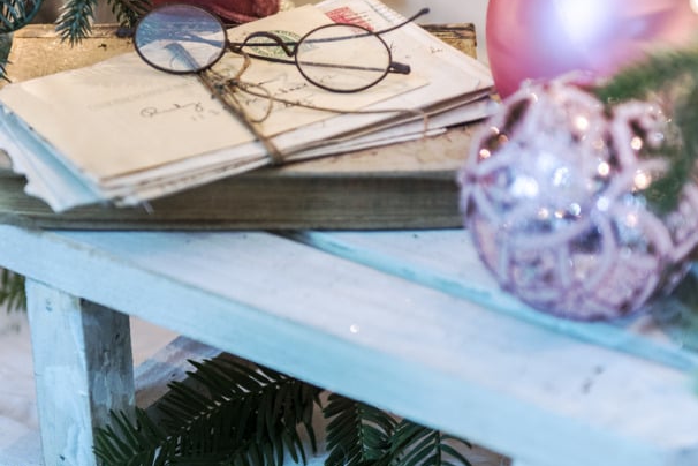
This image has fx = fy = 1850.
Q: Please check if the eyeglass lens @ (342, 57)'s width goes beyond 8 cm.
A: no
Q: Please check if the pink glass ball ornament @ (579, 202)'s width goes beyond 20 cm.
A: no
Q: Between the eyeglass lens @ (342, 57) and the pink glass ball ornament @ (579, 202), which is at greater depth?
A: the eyeglass lens
